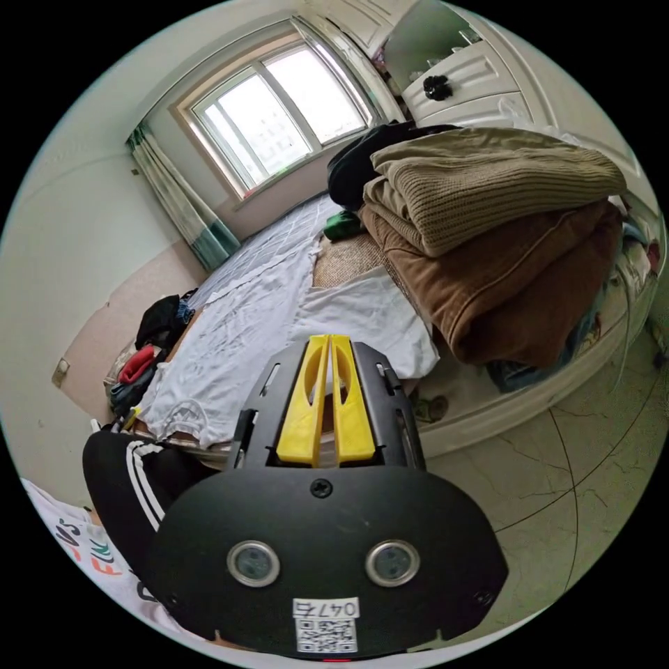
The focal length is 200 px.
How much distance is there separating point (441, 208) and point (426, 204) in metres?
0.016

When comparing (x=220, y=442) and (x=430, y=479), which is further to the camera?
(x=220, y=442)

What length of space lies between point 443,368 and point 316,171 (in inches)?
103.86

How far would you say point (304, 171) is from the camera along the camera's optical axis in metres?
1.845

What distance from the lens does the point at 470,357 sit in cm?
15.4

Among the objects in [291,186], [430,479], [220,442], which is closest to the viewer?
[430,479]

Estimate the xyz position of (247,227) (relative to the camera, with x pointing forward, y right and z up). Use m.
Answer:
(2.293, -1.248, 1.546)

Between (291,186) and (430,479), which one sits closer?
(430,479)

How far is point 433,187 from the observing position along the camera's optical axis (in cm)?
15.5

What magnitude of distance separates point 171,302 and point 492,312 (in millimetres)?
1384

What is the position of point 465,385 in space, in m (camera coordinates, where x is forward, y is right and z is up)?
(0.224, 0.169, -0.061)

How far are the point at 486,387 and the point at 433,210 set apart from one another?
222 mm

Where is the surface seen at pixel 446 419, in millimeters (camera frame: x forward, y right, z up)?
(225, 145, -105)

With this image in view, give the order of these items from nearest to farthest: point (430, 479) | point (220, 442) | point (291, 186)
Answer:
point (430, 479), point (220, 442), point (291, 186)

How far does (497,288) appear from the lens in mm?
135

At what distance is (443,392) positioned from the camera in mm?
233

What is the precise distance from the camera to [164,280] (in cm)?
175.2

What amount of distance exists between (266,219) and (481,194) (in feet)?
9.131

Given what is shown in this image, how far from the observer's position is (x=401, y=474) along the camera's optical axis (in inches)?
1.89

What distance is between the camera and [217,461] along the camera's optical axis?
15.24 inches

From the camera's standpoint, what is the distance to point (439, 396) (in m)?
0.234

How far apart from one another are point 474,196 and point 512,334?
0.137 meters
